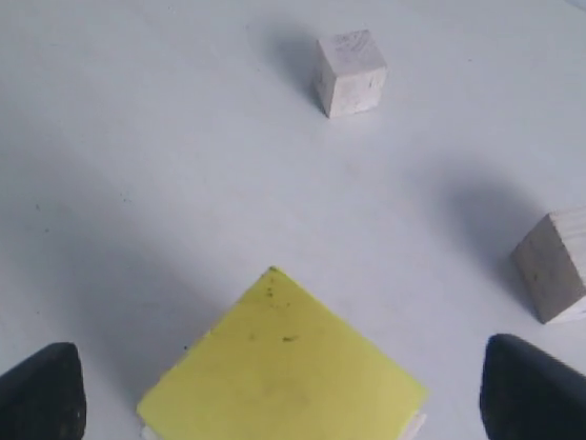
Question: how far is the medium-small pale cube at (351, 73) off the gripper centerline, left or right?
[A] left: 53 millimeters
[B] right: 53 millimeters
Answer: B

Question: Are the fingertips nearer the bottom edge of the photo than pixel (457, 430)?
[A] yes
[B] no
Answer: B

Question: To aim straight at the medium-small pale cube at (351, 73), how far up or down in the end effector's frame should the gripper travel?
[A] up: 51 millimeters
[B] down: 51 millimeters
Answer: A

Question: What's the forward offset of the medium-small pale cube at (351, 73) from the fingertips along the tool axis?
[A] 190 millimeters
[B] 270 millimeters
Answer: B

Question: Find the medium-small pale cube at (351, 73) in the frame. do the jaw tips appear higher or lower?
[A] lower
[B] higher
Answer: A

